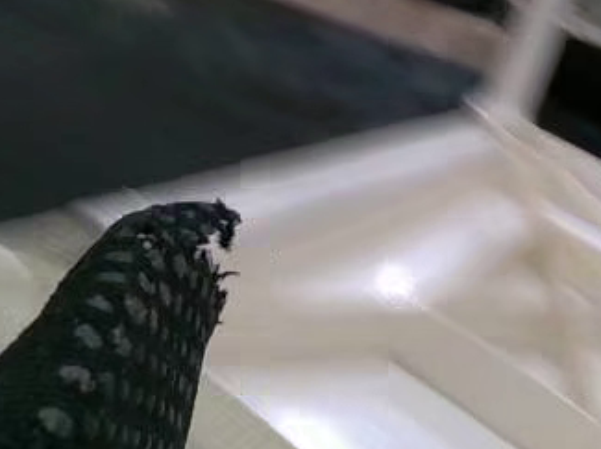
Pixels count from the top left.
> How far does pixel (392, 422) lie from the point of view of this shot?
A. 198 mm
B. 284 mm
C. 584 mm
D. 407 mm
B.
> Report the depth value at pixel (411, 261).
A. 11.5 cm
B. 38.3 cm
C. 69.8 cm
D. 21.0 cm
B.
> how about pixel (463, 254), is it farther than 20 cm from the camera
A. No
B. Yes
B.
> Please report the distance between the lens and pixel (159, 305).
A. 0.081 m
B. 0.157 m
A.
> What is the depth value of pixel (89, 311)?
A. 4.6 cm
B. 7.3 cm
B.
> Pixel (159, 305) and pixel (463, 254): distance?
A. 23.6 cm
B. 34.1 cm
B.
